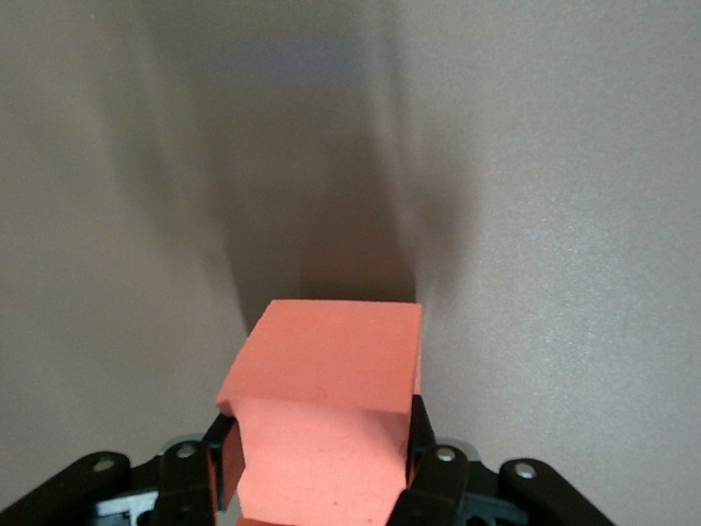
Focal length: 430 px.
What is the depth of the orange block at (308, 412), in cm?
13.1
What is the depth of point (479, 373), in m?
0.182
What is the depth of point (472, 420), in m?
0.191
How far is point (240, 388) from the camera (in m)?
0.129
